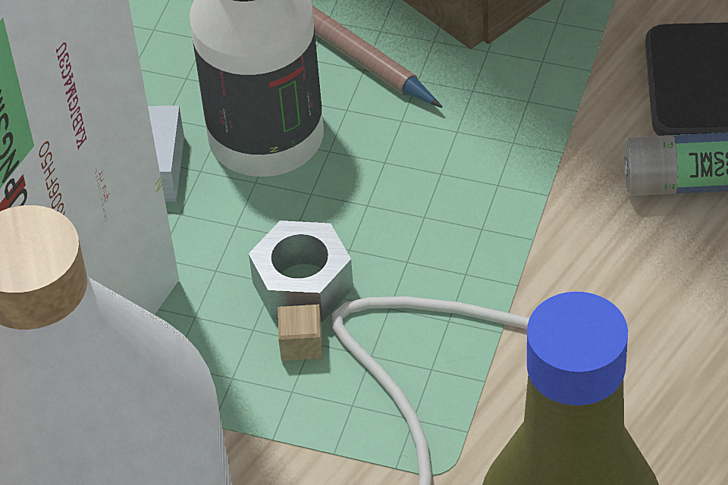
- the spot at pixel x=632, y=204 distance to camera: 100.2 cm
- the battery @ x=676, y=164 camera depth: 98.5 cm
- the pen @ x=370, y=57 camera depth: 105.3 cm
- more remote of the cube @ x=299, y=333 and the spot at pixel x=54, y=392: the cube @ x=299, y=333
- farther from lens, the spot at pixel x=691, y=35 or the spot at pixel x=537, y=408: the spot at pixel x=691, y=35
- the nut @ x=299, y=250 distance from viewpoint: 98.1 cm
